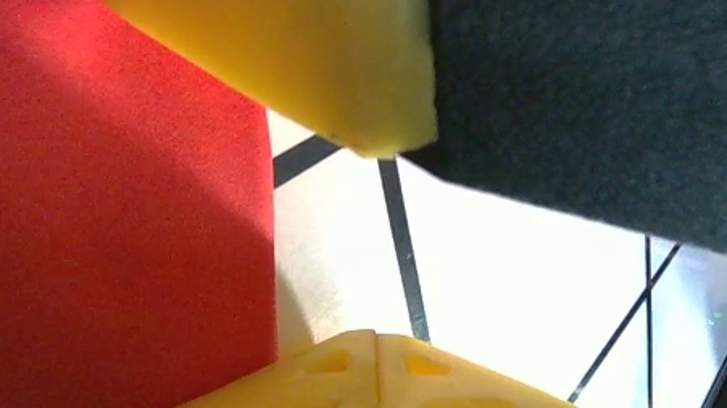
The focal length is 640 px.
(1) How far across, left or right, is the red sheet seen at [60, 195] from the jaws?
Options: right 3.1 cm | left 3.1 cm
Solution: left 3.1 cm
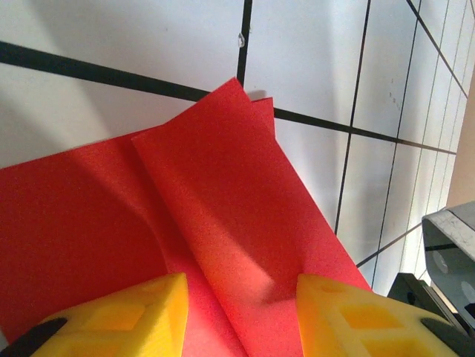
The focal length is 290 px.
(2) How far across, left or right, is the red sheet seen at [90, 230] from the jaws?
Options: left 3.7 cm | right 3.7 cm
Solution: left 3.7 cm
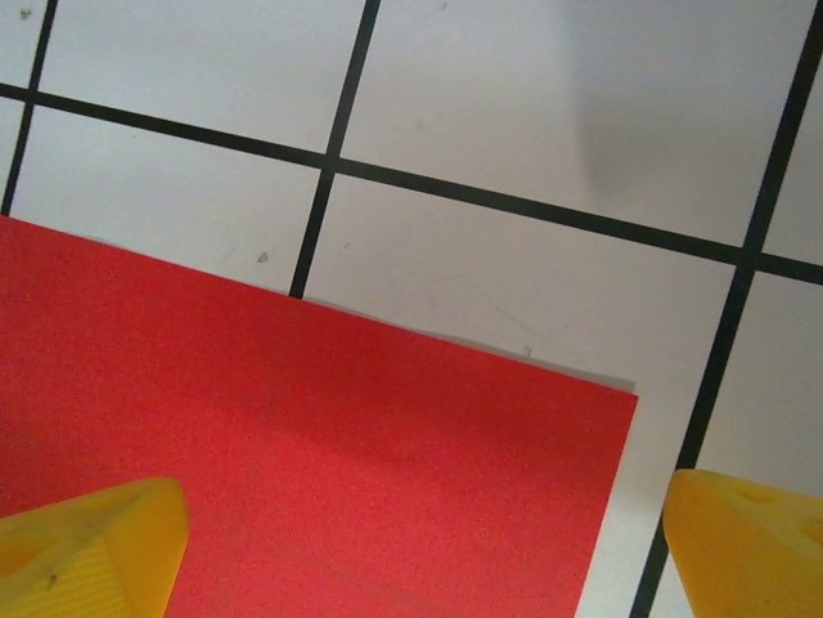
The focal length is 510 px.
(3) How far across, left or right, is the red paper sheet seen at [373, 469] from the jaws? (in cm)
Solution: Left 1.2 cm
